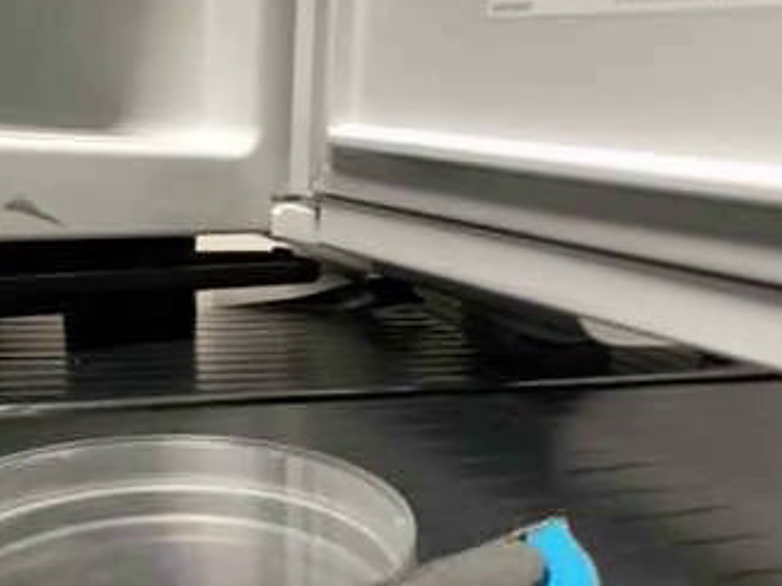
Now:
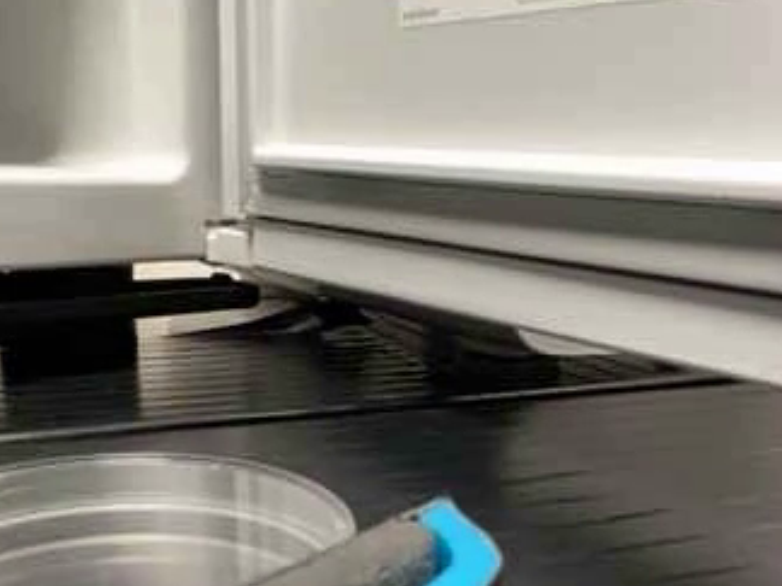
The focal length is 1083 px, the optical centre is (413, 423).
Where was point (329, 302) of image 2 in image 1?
[382, 280]
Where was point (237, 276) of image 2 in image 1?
[299, 251]
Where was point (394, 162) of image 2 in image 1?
[478, 151]
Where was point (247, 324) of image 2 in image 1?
[302, 298]
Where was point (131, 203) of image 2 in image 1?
[201, 176]
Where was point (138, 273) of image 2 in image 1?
[201, 245]
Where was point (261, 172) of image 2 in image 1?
[333, 151]
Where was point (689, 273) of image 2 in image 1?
[780, 278]
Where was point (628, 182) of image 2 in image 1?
[726, 186]
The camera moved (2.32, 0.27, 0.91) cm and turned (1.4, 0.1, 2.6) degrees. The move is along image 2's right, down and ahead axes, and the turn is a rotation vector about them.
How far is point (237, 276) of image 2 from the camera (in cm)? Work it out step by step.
Same point in image 1: (299, 251)
Lens distortion: small
Corrected for the turn = (299, 251) rotated by (-1.4, -0.1, -2.6) degrees = (290, 283)
Disparity in x = 290 − 237 = 53 px
Pixels from centre = 290 − 413 = -123 px
Depth = (focal length × move right − pixels from centre × move ahead) ÷ disparity = (1083 × 2.32 − (-123) × 0.91) ÷ 53 = (2512.56 − (-111.93)) ÷ 53 = 2624.49 ÷ 53 = 49.5 cm
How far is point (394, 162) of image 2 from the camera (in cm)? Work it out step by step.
Same point in image 1: (478, 151)
Lens distortion: small
Corrected for the turn = (478, 151) rotated by (-1.4, -0.1, -2.6) degrees = (464, 176)
Disparity in x = 464 − 394 = 70 px
Pixels from centre = 464 − 413 = 51 px
Depth = (focal length × move right − pixels from centre × move ahead) ÷ disparity = (1083 × 2.32 − 51 × 0.91) ÷ 70 = (2512.56 − 46.41) ÷ 70 = 2466.15 ÷ 70 = 35.2 cm
